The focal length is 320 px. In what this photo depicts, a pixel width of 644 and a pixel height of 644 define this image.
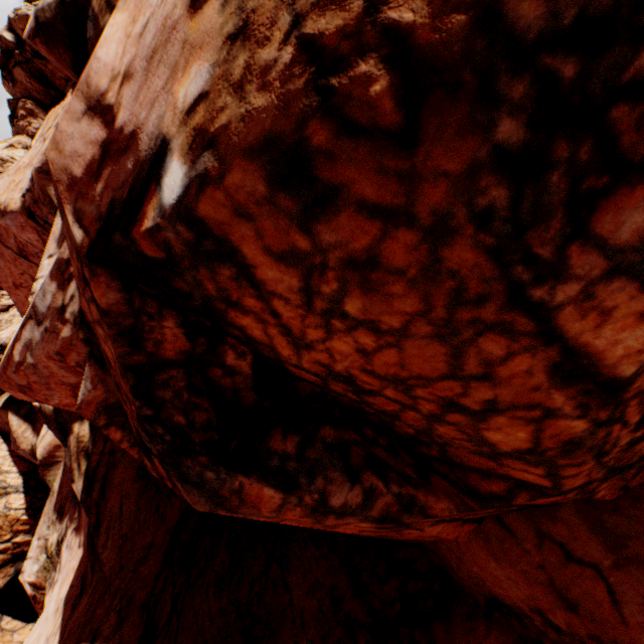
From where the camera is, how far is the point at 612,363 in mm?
2645

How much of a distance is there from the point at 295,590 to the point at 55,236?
15.9 meters

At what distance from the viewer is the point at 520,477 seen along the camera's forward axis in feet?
12.5

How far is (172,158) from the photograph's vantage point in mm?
2758

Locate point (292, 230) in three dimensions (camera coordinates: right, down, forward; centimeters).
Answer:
(-23, -70, 247)

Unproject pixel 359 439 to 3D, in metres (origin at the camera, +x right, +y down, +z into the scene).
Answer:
(0.58, 1.80, 4.94)

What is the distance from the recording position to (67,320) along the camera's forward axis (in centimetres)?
647

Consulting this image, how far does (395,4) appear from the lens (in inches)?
71.3

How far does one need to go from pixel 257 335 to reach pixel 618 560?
208 inches

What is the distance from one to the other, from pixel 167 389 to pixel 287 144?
151 inches

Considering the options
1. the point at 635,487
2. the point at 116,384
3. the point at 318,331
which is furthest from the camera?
the point at 116,384

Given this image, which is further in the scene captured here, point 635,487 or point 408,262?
point 635,487

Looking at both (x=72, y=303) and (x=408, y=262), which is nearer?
(x=408, y=262)

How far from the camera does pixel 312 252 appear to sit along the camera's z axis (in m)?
2.54

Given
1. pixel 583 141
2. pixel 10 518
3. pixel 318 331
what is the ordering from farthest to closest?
1. pixel 10 518
2. pixel 318 331
3. pixel 583 141

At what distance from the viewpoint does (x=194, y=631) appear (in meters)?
7.27

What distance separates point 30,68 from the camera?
169 ft

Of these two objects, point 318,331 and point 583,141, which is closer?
point 583,141

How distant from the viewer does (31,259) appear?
21.7 m

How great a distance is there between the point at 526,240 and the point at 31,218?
2281cm

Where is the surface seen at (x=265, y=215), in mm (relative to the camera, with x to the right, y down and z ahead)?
(-429, -802, 2432)

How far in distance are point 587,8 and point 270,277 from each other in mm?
2570

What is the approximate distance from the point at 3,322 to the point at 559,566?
47316 millimetres
